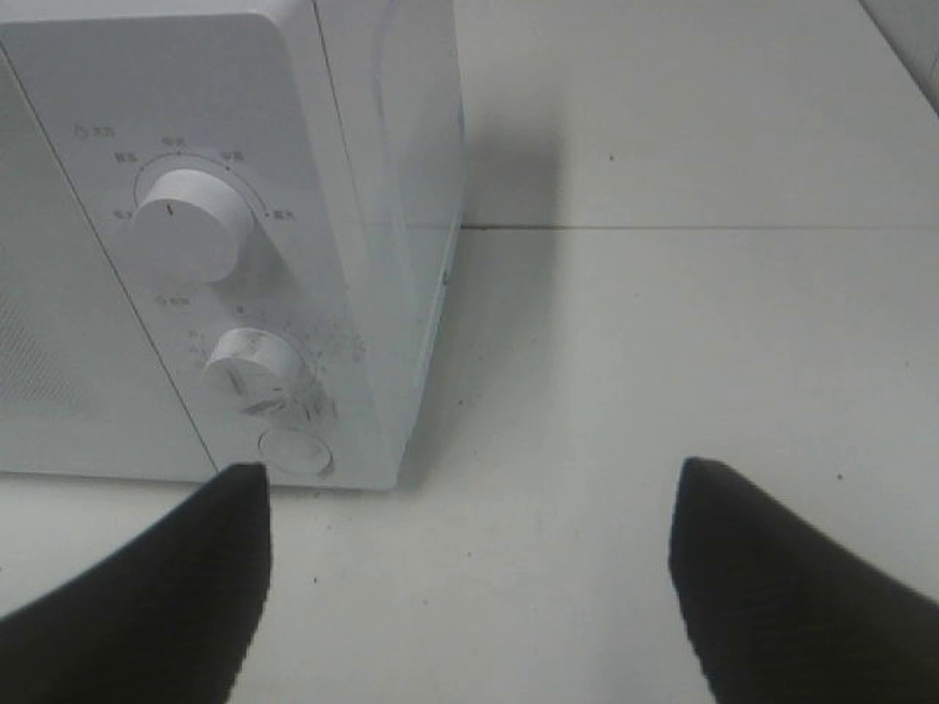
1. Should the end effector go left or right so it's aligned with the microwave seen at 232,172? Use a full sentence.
Horizontally, the microwave seen at 232,172 is offset from the gripper to the left.
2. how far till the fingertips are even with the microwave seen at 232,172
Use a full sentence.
In the pointing direction, the distance still to close between the jaws and the microwave seen at 232,172 is 153mm.
